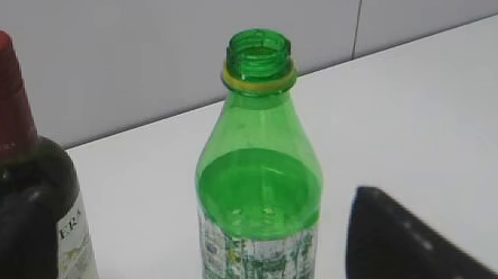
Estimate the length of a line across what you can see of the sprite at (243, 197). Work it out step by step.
Physical size ≈ 5.8 cm
Edges: (197, 197), (320, 197)
Size in the image = 320 − 197 = 123 px
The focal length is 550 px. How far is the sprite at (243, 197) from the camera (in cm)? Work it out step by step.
Distance = focal length × physical size / size in the image = 550 × 5.8 / 123 = 25.9 cm
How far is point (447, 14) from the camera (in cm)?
71.2
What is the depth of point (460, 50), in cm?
67.8
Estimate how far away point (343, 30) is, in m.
0.651
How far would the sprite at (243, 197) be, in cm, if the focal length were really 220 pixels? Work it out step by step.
Distance = focal length × physical size / size in the image = 220 × 5.8 / 123 = 10.4 cm
